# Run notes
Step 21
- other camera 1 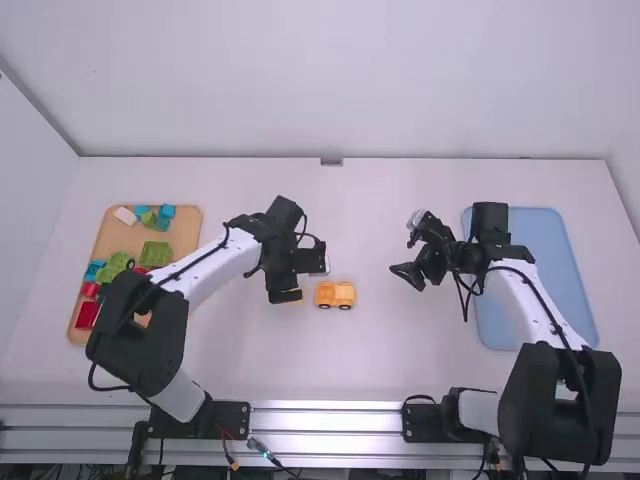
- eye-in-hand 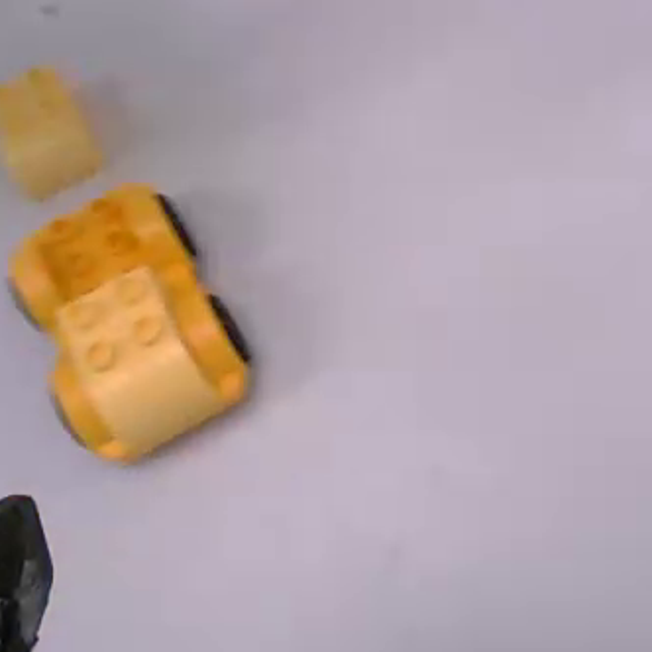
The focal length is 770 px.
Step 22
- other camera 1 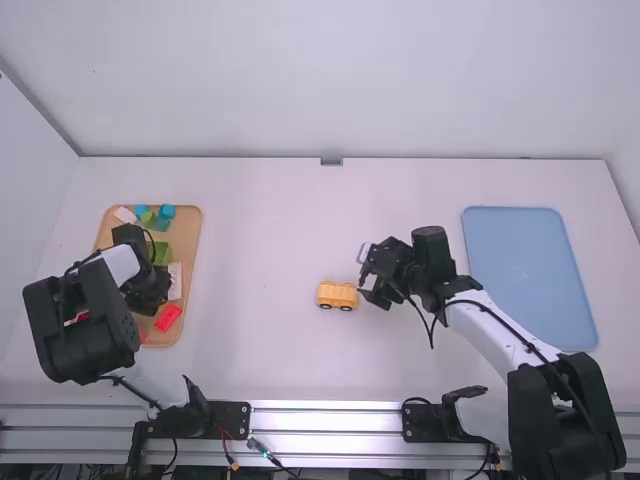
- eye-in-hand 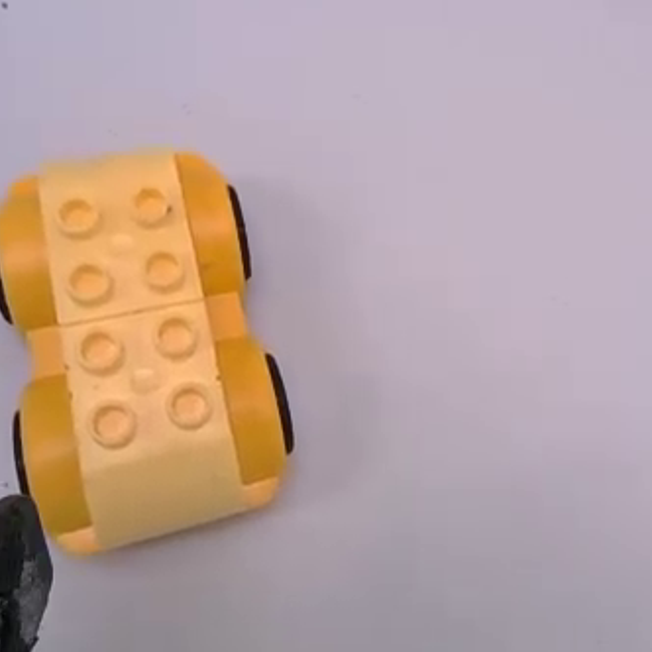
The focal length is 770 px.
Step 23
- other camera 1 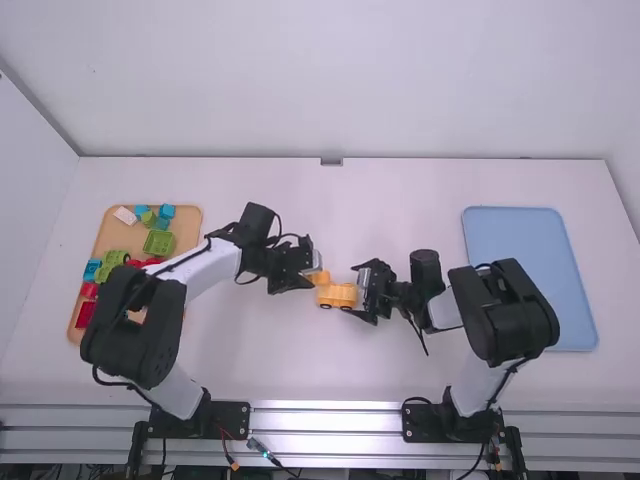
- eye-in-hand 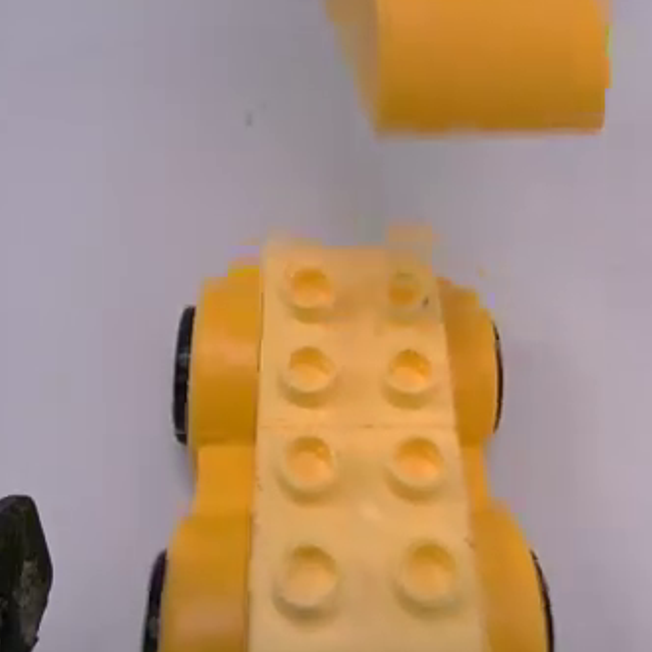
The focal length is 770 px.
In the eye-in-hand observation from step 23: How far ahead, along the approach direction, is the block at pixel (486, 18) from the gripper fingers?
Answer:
2.9 cm
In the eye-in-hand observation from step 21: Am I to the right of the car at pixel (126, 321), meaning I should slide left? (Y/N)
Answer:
Y
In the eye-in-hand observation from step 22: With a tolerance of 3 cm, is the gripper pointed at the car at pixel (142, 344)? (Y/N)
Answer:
N
